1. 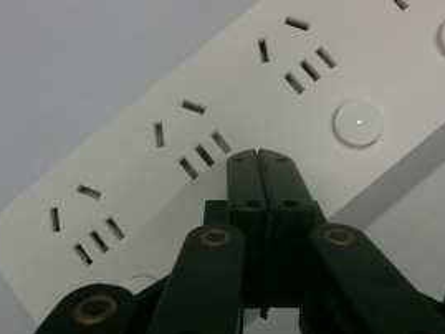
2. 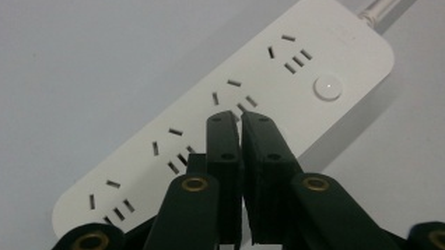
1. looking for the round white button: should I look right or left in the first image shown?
Right.
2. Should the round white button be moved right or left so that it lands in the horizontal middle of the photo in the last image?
Left.
